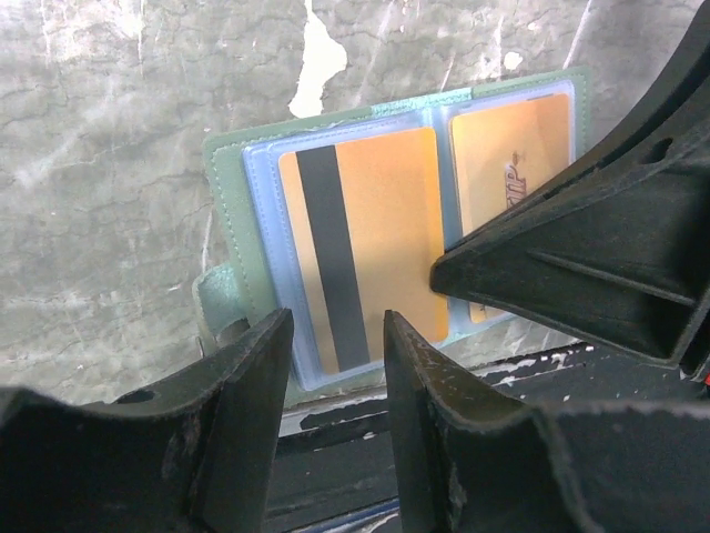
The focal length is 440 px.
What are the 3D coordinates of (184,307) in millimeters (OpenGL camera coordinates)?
(-58, -13, -149)

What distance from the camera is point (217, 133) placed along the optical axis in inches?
5.49

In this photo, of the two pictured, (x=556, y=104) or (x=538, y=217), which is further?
(x=556, y=104)

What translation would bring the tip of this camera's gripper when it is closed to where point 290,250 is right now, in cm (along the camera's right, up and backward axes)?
(-2.4, 2.5, -0.4)

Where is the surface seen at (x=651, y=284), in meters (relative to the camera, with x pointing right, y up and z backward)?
(0.091, -0.005, -0.131)

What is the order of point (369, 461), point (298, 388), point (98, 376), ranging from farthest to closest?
point (369, 461) → point (298, 388) → point (98, 376)

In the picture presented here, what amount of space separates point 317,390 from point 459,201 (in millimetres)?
94

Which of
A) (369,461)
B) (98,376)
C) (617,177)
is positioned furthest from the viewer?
(369,461)

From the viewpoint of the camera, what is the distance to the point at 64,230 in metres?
0.130

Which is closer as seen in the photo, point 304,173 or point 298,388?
point 304,173

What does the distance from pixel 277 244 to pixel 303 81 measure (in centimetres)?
5.6

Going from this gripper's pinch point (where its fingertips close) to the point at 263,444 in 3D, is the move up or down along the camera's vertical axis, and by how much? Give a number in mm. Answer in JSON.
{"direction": "down", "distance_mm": 21}

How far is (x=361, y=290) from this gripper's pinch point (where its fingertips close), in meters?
0.019

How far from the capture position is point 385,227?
16.0 cm

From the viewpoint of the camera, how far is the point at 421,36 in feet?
0.512

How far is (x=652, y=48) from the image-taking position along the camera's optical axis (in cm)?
19.8

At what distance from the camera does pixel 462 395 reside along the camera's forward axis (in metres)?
0.080

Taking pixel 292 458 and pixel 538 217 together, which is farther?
pixel 292 458

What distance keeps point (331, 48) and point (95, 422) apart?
13.9 cm

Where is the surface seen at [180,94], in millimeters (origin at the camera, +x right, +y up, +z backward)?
(-53, 54, -133)

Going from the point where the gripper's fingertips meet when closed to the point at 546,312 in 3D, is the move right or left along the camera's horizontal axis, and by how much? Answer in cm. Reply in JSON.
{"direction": "right", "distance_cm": 6.6}

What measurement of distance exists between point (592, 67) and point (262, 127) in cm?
14.8

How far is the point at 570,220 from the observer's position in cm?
13.7

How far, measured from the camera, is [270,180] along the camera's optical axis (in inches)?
5.68

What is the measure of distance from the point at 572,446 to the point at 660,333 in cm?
13.4

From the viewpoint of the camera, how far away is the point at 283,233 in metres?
0.151
